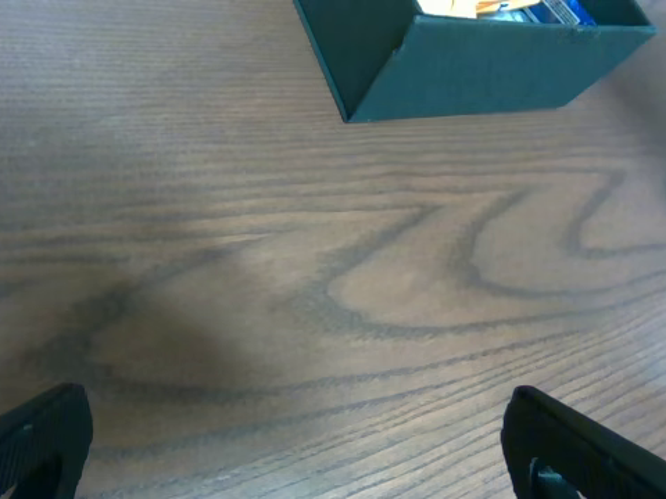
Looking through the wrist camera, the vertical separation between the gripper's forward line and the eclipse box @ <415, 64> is 5.6 cm up.
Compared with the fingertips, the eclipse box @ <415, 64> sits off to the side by 6.6 cm to the right.
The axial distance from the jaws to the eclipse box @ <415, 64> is 18.9 cm.
